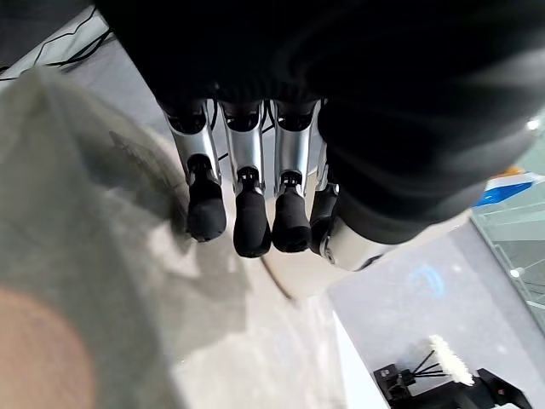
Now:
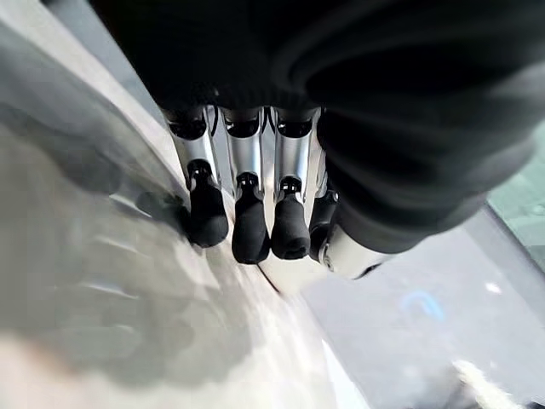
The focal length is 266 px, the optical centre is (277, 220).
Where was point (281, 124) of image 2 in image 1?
on the gripper
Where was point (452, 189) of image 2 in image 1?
on the gripper
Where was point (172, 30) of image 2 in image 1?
on the gripper
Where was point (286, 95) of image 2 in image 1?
on the gripper
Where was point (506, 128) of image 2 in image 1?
on the gripper
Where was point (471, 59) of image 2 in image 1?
on the gripper
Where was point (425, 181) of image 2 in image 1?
on the gripper
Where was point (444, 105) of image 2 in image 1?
on the gripper
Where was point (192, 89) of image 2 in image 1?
on the gripper
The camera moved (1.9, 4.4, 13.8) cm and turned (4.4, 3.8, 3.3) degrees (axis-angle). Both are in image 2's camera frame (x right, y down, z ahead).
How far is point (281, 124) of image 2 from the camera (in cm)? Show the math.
Match in image 1: it moves with the camera, so can't triangulate
Depth by eye: about 11.6 cm
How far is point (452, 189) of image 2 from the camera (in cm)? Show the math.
Match in image 1: it moves with the camera, so can't triangulate
Depth by eye: about 6.0 cm
